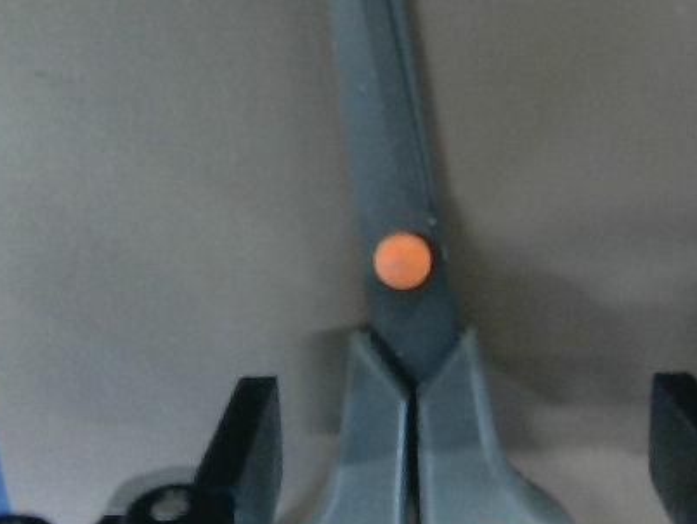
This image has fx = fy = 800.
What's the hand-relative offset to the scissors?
9 mm to the left / 13 mm up / 17 mm back.
